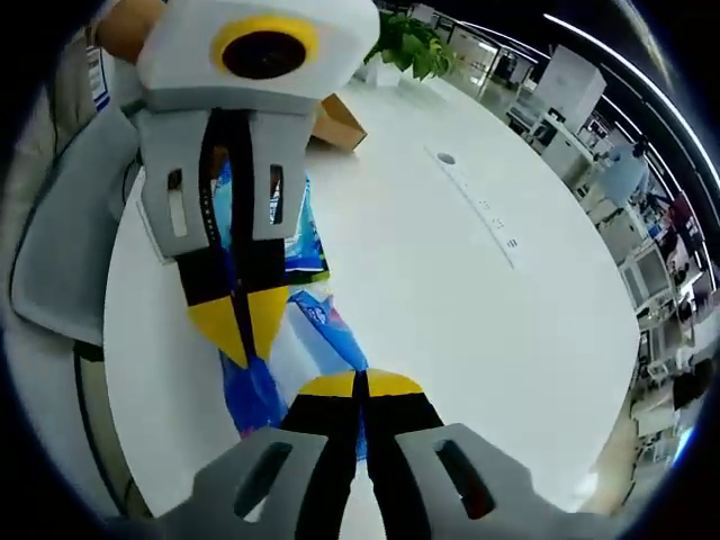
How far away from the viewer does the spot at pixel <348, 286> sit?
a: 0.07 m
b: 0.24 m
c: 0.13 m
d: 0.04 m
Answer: b
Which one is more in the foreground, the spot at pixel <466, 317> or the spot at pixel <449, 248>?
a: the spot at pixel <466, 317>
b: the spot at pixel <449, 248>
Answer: a
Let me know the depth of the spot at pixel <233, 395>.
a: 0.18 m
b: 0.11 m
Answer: b
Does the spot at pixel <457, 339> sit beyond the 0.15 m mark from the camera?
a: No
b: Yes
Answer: b
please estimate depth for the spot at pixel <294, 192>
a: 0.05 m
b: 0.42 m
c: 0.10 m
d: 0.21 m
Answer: c
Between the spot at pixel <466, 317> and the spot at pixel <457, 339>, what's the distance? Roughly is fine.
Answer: 0.03 m
